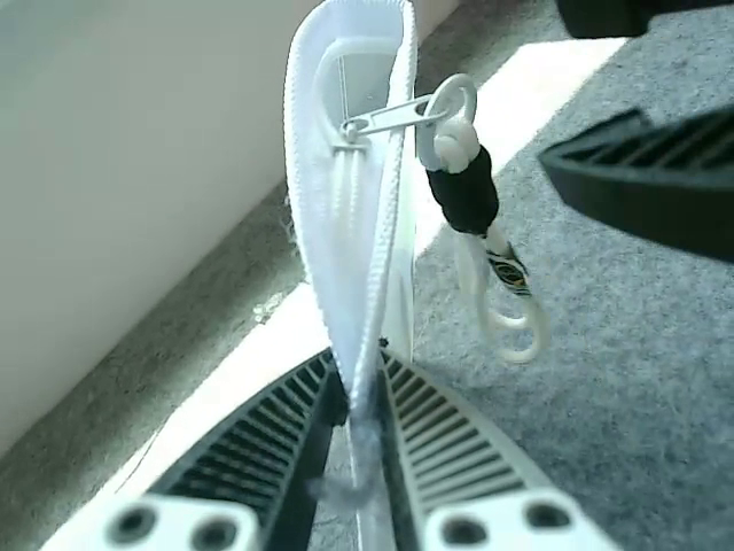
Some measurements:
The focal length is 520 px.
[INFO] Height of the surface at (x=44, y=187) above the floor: 136 mm
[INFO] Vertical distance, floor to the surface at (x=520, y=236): 0 mm
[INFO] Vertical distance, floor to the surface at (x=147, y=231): 54 mm
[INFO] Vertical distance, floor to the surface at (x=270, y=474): 185 mm
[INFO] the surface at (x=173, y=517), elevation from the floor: 199 mm
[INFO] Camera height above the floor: 256 mm
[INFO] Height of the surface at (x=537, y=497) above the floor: 173 mm
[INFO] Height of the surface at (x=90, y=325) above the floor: 27 mm
